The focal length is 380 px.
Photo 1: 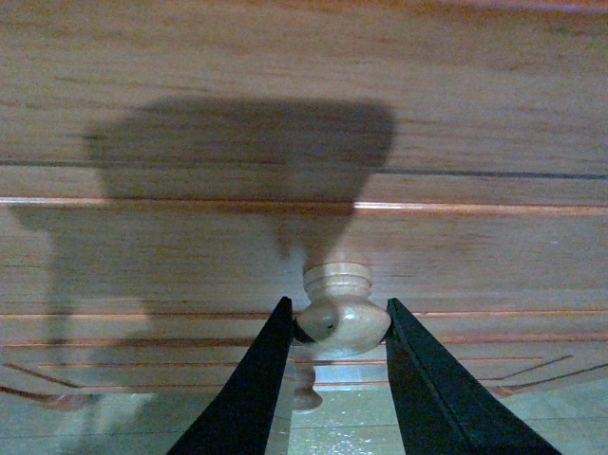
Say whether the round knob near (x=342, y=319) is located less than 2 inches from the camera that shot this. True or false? False
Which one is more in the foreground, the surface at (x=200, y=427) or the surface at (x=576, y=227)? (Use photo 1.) The surface at (x=200, y=427)
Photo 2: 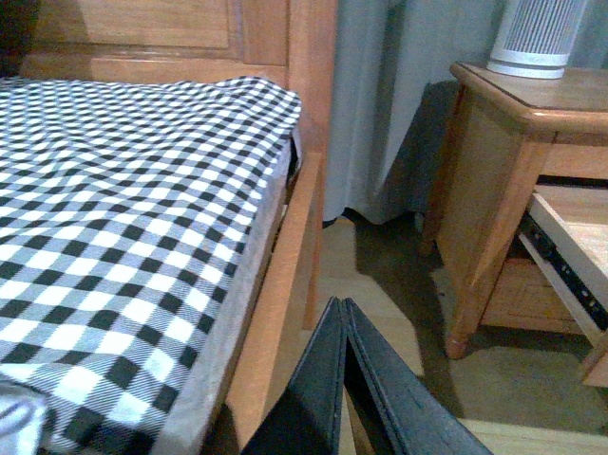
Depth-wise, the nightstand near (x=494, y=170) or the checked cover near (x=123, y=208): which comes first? The checked cover
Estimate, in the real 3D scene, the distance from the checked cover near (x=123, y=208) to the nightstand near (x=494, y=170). 20.4 inches
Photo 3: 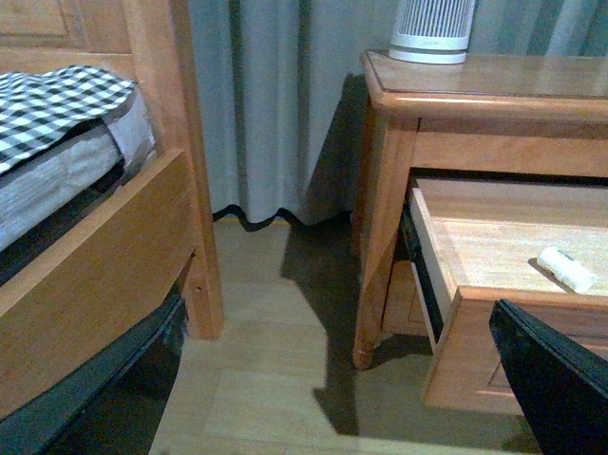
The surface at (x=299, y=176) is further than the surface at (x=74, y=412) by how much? 35.9 inches
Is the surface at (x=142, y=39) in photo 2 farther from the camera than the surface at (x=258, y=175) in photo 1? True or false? True
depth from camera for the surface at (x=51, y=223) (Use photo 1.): 2.8 inches
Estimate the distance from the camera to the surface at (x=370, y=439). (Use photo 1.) 15.0 inches
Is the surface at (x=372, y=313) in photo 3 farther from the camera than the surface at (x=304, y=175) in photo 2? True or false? True
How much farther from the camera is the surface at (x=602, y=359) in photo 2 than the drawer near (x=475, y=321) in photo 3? 4.1 inches
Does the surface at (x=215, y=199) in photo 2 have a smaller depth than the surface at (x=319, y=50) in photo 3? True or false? True
